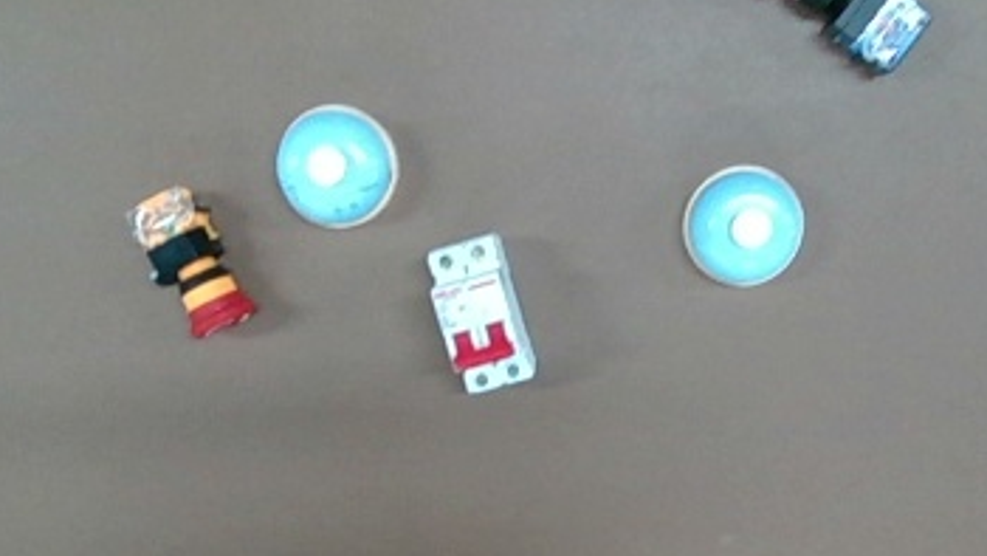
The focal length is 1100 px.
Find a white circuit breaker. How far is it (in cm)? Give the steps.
Position in the image: (472, 286)
Endpoints: (458, 244), (499, 385)
Size in the image = √((499 - 458)² + (385 - 244)²) = 147 px
Physical size ≈ 7.6 cm
Depth = focal length · physical size / size in the image = 1100 · 7.6 / 147 = 56.9 cm
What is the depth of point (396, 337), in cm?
61.7
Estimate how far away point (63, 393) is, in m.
0.63
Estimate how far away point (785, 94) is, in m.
0.58
